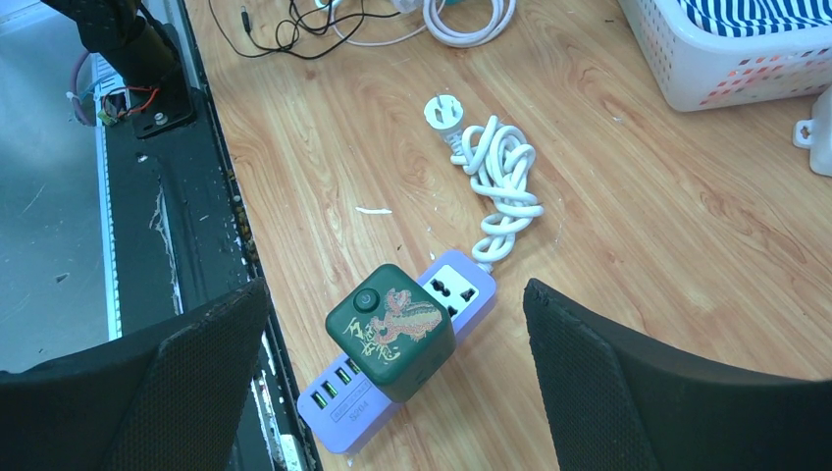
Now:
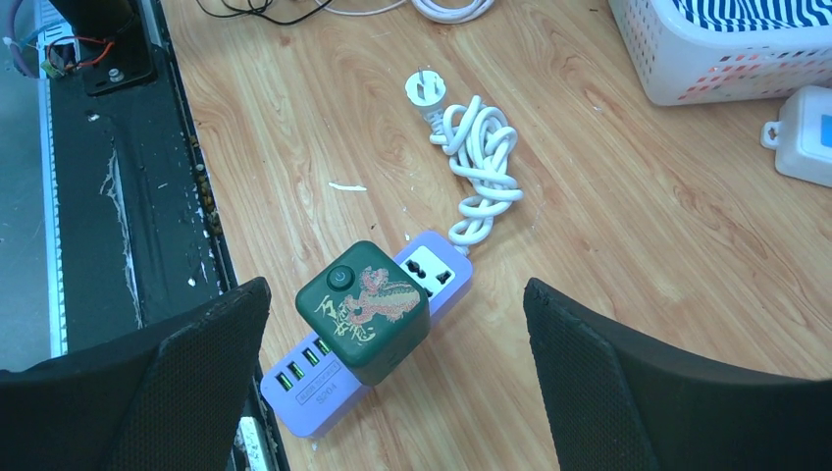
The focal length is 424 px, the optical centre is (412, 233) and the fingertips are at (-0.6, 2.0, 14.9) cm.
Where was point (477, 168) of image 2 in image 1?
[497, 186]
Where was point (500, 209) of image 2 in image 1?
[522, 225]
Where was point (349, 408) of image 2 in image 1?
[381, 425]
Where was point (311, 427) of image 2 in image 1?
[346, 443]
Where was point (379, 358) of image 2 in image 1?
[405, 376]
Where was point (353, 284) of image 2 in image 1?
[378, 305]
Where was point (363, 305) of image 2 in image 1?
[388, 325]
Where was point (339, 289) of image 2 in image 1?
[366, 311]
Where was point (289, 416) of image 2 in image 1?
[325, 433]
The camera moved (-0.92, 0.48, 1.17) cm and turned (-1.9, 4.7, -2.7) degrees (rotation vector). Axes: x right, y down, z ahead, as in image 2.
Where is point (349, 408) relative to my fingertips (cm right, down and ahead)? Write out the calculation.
Match in image 1: (381, 425)
Lens distortion: small
Corrected for the turn = (381, 425) rotated by (1.9, -4.7, 2.7) degrees = (338, 408)
Disparity in x = 338 - 349 = -11 px
Pixels from centre = 338 - 412 = -74 px
Depth = (focal length * move right - pixels from centre * move ahead) / disparity = (424 * (-0.92) - (-74) * 1.17) / (-11) = (-390.08 - (-86.58)) / (-11) = -303.5 / (-11) = 27.6 cm
Right of the camera: about -4.1 cm
Down from the camera: about 11.5 cm
From the fingertips = (right, down, depth) - fingertips = (-4.1, 11.5, 27.6) - (-0.6, 2.0, 14.9) = (-3.5, 9.5, 12.7) cm
Between the fingers? no
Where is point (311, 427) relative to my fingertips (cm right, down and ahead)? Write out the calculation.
Match in image 1: (346, 443)
Lens distortion: small
Corrected for the turn = (346, 443) rotated by (1.9, -4.7, 2.7) degrees = (302, 425)
Disparity in x = 302 - 311 = -9 px, too small to triangulate
Depth: about 25.2 cm
Right of the camera = (x - centre x) * depth / focal length = (311 - 412) * 25.2 / 424 = -6.0 cm
Down from the camera = (y - centre y) * depth / focal length = (427 - 233) * 25.2 / 424 = 11.5 cm
From the fingertips = (right, down, depth) - fingertips = (-6.0, 11.5, 25.2) - (-0.6, 2.0, 14.9) = (-5.4, 9.5, 10.3) cm
Between the fingers? no
